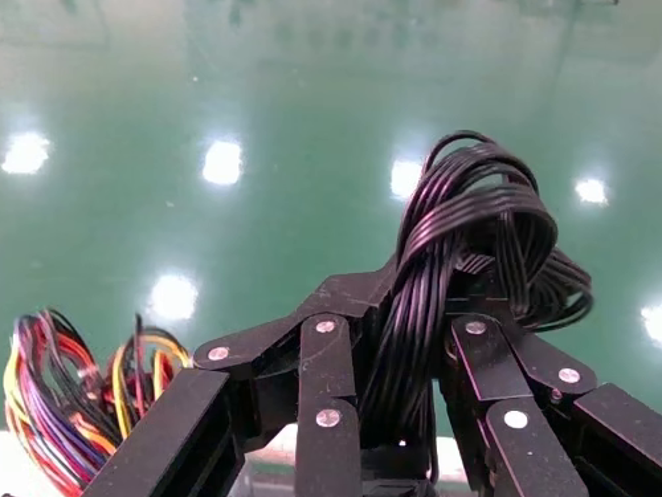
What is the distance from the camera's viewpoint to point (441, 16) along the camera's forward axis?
389.0 cm

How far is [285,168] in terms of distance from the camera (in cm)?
241.4

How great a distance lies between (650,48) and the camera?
3.759 meters

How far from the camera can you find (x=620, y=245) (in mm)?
2174

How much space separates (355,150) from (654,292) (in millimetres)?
1341

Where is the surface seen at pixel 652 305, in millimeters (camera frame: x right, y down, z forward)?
(1133, 201, 1938)

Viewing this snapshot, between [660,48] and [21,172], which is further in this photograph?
[660,48]

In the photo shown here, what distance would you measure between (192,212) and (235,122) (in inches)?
26.74

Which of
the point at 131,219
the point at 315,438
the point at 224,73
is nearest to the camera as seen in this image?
the point at 315,438

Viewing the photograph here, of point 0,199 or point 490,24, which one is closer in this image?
point 0,199

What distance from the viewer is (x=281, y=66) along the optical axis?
10.302 feet

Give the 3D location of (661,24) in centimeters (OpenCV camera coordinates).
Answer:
(249.2, -169.2, 412.1)

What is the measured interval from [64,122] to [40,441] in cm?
260.6

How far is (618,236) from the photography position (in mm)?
2221

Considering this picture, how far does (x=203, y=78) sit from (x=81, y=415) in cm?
291.2

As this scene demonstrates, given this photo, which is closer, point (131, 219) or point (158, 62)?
point (131, 219)

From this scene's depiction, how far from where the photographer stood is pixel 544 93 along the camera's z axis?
10.289ft

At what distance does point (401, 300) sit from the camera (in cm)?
12.6

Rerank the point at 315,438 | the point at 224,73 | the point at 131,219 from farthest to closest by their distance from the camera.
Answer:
the point at 224,73
the point at 131,219
the point at 315,438

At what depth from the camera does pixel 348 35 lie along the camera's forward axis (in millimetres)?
3540

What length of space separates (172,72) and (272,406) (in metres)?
3.147

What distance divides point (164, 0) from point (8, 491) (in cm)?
392.5

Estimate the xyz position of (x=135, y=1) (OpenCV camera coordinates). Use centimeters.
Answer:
(-120.5, -153.4, 369.2)
